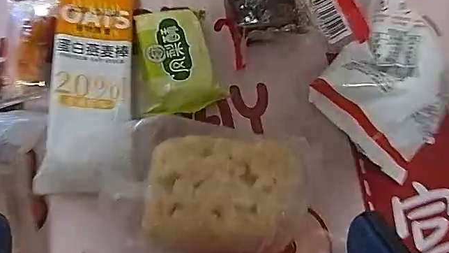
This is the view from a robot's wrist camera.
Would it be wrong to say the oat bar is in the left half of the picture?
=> no
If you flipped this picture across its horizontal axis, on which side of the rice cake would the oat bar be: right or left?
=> left
